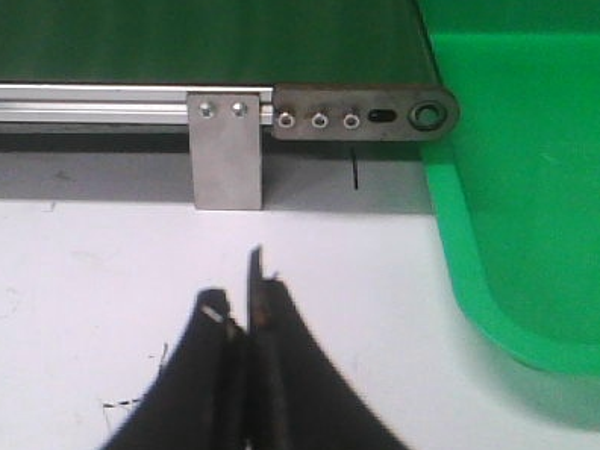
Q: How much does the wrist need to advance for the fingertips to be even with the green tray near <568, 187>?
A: 10 inches.
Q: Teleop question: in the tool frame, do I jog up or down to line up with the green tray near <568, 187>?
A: Down.
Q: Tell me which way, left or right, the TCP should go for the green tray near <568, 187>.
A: Right.
